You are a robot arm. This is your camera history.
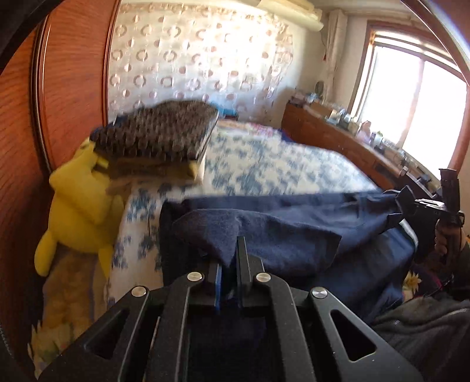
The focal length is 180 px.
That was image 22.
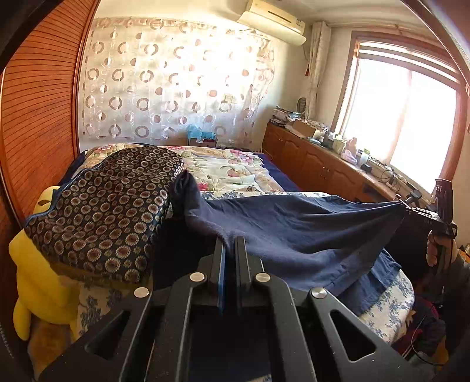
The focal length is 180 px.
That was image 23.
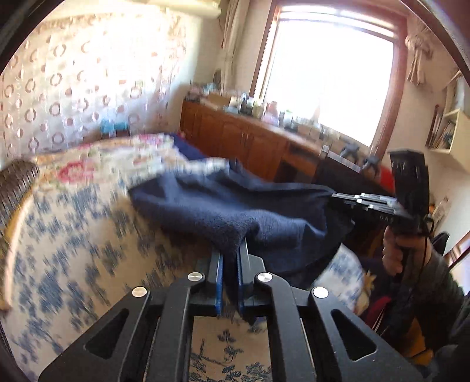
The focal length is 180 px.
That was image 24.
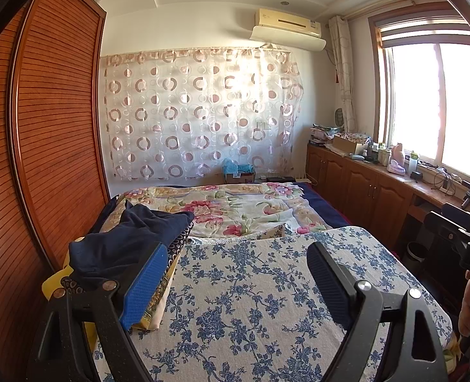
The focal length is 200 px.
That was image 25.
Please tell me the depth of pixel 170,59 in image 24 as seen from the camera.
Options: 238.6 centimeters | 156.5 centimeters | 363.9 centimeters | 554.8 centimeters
156.5 centimeters
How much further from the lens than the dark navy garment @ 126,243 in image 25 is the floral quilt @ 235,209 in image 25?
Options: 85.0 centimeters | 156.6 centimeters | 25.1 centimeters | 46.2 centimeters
85.0 centimeters
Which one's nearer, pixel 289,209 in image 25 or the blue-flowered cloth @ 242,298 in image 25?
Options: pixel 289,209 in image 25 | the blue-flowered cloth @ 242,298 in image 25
the blue-flowered cloth @ 242,298 in image 25
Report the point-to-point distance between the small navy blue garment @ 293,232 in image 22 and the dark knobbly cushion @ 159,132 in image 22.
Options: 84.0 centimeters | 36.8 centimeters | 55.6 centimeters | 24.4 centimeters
24.4 centimeters
